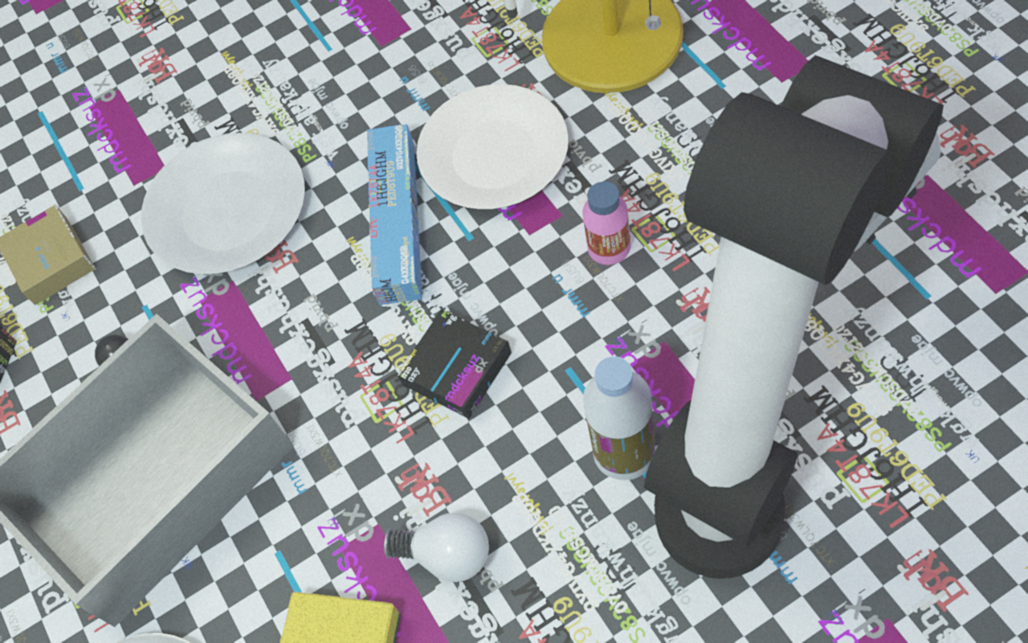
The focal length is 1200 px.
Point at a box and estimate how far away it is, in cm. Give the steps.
Pixel: (454, 363)
Endpoints: (430, 399), (478, 326)
Size in pixels = √((478 - 430)² + (399 - 326)²) = 87 px
True size ≈ 8.4 cm
Depth = focal length · true size / size in pixels = 1200 · 8.4 / 87 = 115.9 cm
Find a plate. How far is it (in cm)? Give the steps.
Pixel: (222, 203)
Endpoints: (147, 241), (298, 165)
Size in pixels = √((298 - 147)² + (241 - 165)²) = 169 px
True size ≈ 17.7 cm
Depth = focal length · true size / size in pixels = 1200 · 17.7 / 169 = 125.7 cm
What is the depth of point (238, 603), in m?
1.079
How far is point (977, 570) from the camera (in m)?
1.007
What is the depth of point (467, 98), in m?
1.298
